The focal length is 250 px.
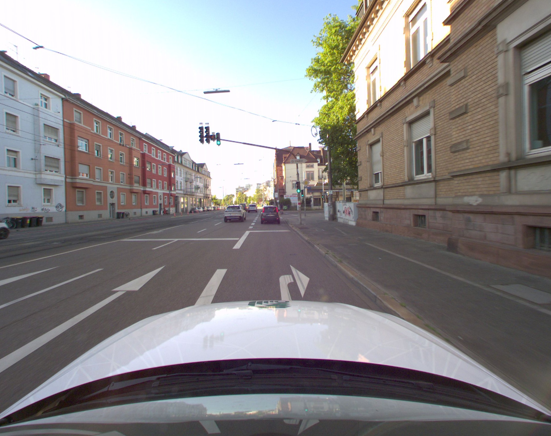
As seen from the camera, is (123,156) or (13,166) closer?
(13,166)

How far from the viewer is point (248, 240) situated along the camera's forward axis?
1136 cm

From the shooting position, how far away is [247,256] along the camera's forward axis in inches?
304

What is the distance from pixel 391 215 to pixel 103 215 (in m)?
39.0

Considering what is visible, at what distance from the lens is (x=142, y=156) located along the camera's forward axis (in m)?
47.1

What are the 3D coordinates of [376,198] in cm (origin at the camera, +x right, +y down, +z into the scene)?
(489, -93, 1241)

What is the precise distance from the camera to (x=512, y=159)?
16.9 feet

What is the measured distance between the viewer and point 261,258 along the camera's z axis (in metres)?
7.44

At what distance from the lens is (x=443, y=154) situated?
7.80 m

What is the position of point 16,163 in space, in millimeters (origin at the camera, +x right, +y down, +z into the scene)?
(-25133, -5234, 23091)

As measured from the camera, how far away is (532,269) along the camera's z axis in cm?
479

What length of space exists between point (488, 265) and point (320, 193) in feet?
161

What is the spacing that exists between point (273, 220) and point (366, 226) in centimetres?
844

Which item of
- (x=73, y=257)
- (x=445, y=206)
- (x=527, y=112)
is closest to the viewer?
(x=527, y=112)

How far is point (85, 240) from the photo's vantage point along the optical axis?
12155 mm

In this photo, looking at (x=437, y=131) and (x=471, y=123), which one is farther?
(x=437, y=131)

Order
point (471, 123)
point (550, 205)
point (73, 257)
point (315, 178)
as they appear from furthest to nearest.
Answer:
point (315, 178) > point (73, 257) > point (471, 123) > point (550, 205)

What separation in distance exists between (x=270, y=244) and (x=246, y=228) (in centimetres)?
755

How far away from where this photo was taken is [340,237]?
1062 cm

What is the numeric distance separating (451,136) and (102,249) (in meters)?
11.7

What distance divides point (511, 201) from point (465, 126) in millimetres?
2143

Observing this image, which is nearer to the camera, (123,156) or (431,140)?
(431,140)

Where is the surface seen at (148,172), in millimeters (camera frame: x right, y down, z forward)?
(-25364, -8997, 48567)
